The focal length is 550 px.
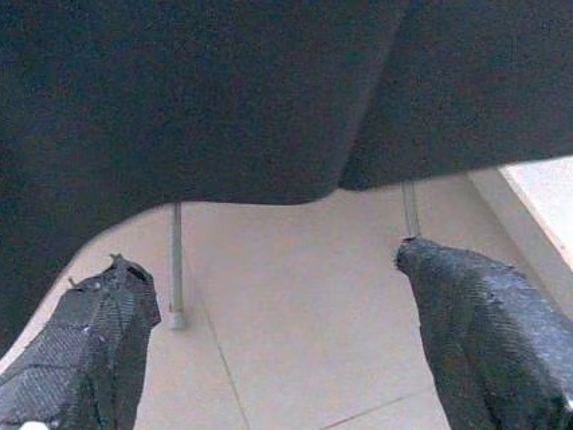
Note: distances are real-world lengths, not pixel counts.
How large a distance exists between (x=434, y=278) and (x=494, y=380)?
0.93 inches

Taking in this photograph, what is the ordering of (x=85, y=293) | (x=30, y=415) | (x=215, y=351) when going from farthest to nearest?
(x=215, y=351) > (x=85, y=293) > (x=30, y=415)

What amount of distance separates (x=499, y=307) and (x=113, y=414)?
0.055 metres

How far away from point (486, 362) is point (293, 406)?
773 mm

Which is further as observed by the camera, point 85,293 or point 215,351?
point 215,351

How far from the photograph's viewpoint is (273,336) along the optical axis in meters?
0.846

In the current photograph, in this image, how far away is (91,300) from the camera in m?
0.081

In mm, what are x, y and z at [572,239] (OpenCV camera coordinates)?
(504, 44, 1002)

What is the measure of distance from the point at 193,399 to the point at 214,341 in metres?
0.089

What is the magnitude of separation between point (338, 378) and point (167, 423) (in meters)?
0.268

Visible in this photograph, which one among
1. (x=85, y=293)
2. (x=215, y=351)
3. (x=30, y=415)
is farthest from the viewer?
(x=215, y=351)

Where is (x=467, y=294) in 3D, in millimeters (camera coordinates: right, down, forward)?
(26, 12, 82)

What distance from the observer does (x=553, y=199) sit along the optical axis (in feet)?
3.356

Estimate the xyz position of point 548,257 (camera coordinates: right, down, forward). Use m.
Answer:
(0.481, 0.078, 1.042)

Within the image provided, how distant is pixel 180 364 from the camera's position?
783 millimetres

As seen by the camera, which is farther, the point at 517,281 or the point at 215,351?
the point at 215,351

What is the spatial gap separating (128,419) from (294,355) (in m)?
0.780

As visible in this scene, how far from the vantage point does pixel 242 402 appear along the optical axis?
784 mm

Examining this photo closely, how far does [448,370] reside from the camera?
0.086 meters

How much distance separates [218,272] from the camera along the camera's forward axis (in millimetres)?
870

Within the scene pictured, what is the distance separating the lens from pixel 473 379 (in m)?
0.078

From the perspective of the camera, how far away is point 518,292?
78mm
